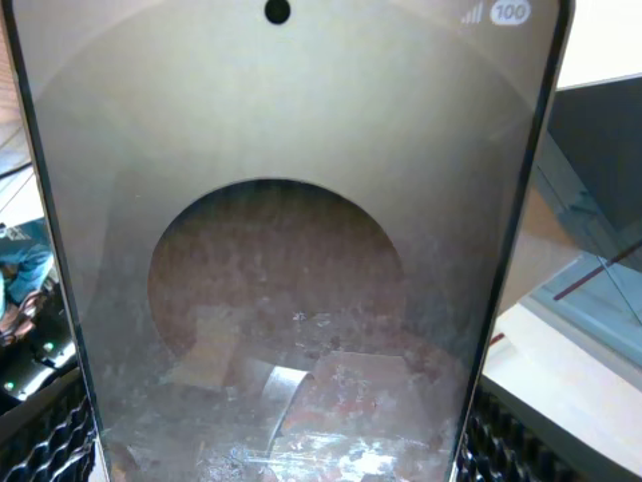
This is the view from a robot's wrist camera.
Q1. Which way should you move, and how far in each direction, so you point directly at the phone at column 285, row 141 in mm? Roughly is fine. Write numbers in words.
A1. Right: two millimetres; up: fifty-six millimetres

